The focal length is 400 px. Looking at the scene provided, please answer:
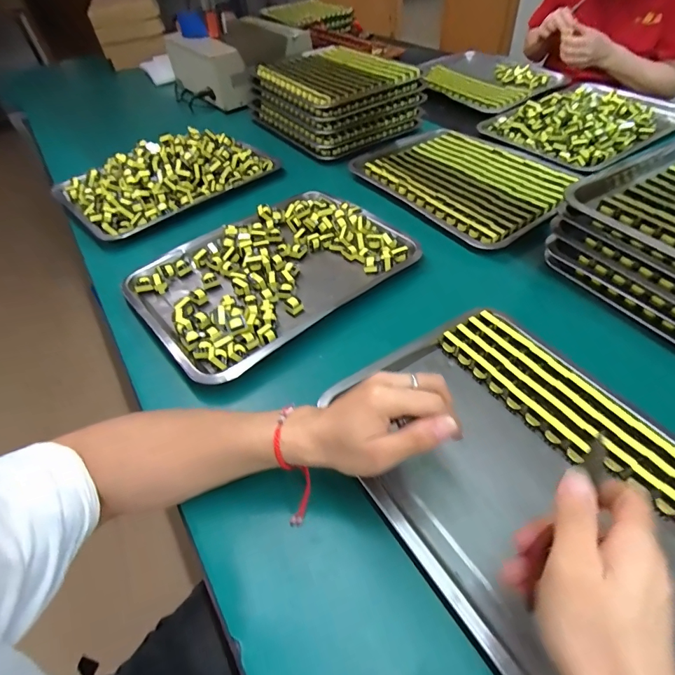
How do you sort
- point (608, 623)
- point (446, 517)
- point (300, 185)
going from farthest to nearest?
point (300, 185)
point (446, 517)
point (608, 623)

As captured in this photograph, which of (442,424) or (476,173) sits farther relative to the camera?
(476,173)

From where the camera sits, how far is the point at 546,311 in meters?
0.615

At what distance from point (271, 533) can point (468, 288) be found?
47.6 cm

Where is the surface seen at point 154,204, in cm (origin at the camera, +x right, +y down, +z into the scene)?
(-32.7, -23.9, 72.2)

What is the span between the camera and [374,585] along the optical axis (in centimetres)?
33.5

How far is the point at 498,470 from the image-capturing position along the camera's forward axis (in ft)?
1.386

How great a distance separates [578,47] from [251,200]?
95.6 cm

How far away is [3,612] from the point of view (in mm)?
262

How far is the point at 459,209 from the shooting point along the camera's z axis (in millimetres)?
671

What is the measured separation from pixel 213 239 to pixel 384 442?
485 mm

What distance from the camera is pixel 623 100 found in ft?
2.874

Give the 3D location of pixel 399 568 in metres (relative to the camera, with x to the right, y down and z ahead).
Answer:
(0.052, 0.194, 0.339)

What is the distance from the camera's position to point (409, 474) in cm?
44.8

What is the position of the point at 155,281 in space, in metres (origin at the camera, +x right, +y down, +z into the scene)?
(-0.265, -0.081, 0.588)

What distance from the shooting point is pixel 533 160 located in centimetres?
76.3

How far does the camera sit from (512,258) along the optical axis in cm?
62.8

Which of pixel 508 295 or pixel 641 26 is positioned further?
pixel 641 26

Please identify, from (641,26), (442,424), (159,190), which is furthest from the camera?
(641,26)

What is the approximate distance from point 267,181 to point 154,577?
0.815 m

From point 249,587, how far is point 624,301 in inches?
21.49

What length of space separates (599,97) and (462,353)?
82.0 cm
